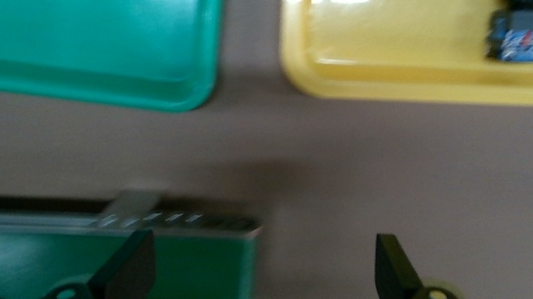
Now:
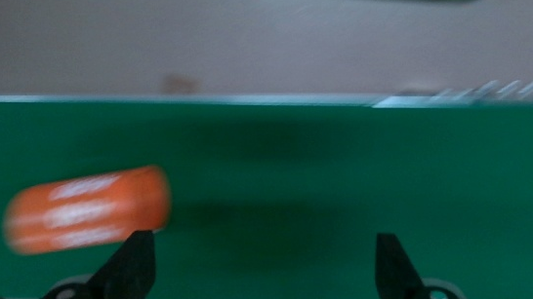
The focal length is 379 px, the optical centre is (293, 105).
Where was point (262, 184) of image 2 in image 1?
out of view
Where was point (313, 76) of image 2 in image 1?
[30, 172]
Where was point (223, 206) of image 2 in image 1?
out of view
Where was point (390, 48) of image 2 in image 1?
[107, 149]
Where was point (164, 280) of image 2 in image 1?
out of view
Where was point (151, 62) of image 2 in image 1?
out of view
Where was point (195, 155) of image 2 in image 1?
out of view
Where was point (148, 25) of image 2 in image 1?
out of view
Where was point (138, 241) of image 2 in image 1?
on the gripper
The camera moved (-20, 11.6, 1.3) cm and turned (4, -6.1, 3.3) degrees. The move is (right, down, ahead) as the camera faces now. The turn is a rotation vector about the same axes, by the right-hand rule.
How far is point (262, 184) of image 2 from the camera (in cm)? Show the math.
Match in image 1: out of view, so can't triangulate
Depth ≈ 25.6 cm
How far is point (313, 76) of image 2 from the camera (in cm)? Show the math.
Match in image 1: (30, 172)
Lens distortion: small
Without the rotation = (30, 172) rotated by (-4, 6.1, -3.3) degrees = (87, 208)
Shift in x = 87 - 313 = -226 px
Pixels from centre = 87 - 293 = -206 px
Depth = (focal length · move right - pixels from centre · move ahead) / shift = (379 · (-20) - (-206) · 1.3) / (-226) = (-7580 - (-267.8)) / (-226) = -7312.2 / (-226) = 32.4 cm
